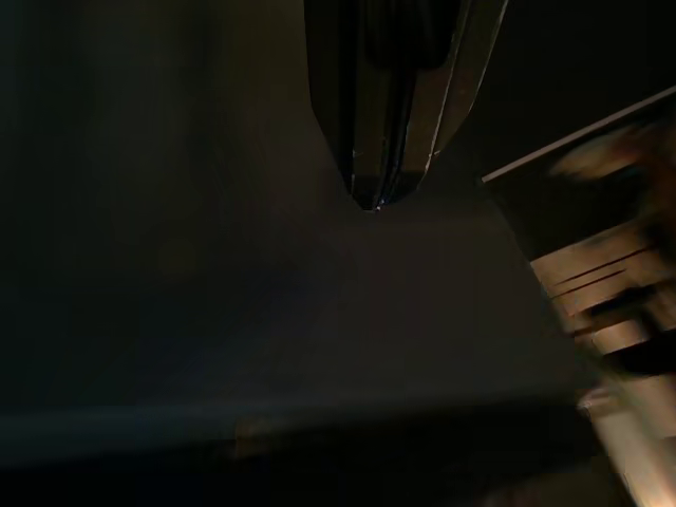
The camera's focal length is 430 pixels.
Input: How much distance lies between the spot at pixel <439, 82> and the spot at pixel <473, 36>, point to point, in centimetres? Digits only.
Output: 0.8
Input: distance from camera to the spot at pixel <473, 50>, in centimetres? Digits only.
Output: 6.9
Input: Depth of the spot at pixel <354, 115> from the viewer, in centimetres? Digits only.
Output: 7.6
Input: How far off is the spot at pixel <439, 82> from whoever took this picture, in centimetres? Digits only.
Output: 7.2
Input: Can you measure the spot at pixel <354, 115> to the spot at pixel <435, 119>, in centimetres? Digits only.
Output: 1.5
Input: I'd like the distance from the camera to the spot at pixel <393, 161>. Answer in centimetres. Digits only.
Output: 8.4
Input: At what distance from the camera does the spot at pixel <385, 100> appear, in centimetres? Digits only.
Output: 7.3
